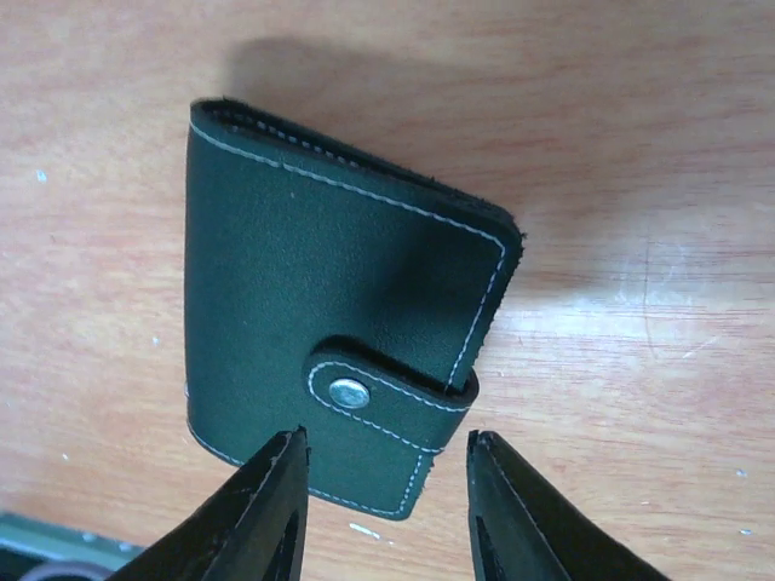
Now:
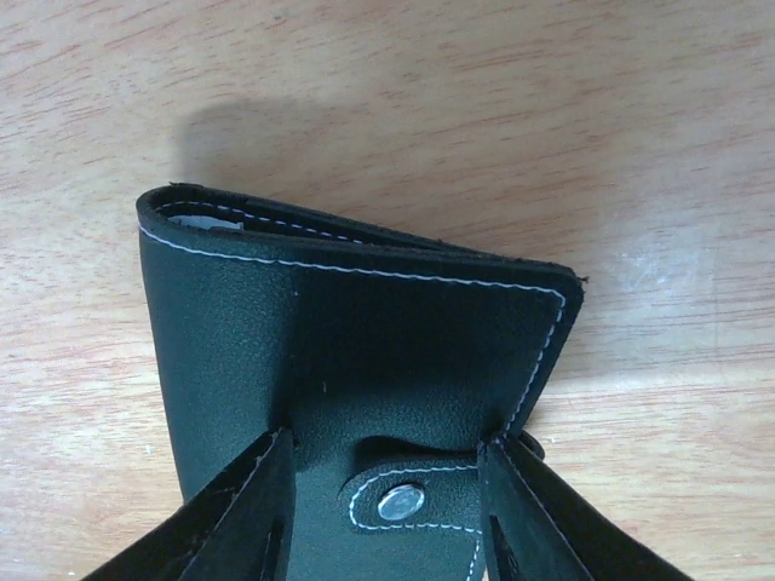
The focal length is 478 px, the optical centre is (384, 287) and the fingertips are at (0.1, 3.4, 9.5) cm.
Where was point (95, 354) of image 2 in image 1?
[125, 245]
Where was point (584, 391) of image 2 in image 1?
[532, 331]
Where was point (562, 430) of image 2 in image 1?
[510, 365]
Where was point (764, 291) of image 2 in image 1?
[688, 258]
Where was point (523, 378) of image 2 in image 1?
[469, 317]
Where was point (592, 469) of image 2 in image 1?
[532, 405]
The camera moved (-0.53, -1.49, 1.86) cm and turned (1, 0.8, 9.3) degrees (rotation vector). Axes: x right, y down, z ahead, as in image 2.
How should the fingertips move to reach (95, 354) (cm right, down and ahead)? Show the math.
Match in image 1: (125, 245)
Lens distortion: small
Without the rotation = (125, 245) rotated by (-1, -0.8, -9.3) degrees = (114, 296)
Disparity in y = 296 - 354 = -58 px
Pixels from centre = 296 - 287 = 9 px
Depth = (focal length * move down - pixels from centre * move ahead) / disparity = (478 * (-1.49) - 9 * 1.86) / (-58) = (-712.22 - 16.74) / (-58) = -728.96 / (-58) = 12.6 cm
Right of the camera = (x - centre x) * depth / focal length = (95 - 384) * 12.6 / 478 = -7.6 cm
Down from the camera = (y - centre y) * depth / focal length = (354 - 287) * 12.6 / 478 = 1.8 cm
From the fingertips = (right, down, depth) - fingertips = (-7.6, 1.8, 12.6) - (0.1, 3.4, 9.5) = (-7.7, -1.6, 3.1) cm
Would the fingertips close on that exact spot? no
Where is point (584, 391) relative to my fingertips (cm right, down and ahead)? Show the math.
Match in image 1: (532, 331)
Lens distortion: small
Without the rotation = (532, 331) rotated by (-1, -0.8, -9.3) degrees = (531, 315)
Disparity in y = 315 - 391 = -76 px
Pixels from centre = 315 - 287 = 28 px
Depth = (focal length * move down - pixels from centre * move ahead) / disparity = (478 * (-1.49) - 28 * 1.86) / (-76) = (-712.22 - 52.08) / (-76) = -764.3 / (-76) = 10.1 cm
Right of the camera = (x - centre x) * depth / focal length = (584 - 384) * 10.1 / 478 = 4.2 cm
Down from the camera = (y - centre y) * depth / focal length = (391 - 287) * 10.1 / 478 = 2.2 cm
From the fingertips = (right, down, depth) - fingertips = (4.2, 2.2, 10.1) - (0.1, 3.4, 9.5) = (4.1, -1.2, 0.6) cm
Would the fingertips close on that exact spot? maybe
